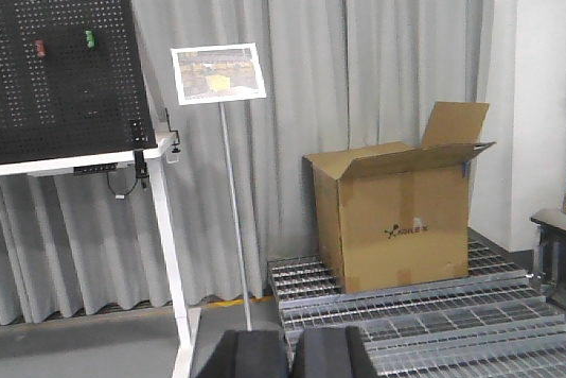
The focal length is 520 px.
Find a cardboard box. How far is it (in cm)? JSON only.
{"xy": [392, 209], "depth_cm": 194.1}
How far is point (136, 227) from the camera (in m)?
2.42
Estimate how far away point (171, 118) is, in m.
2.33
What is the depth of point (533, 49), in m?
2.33
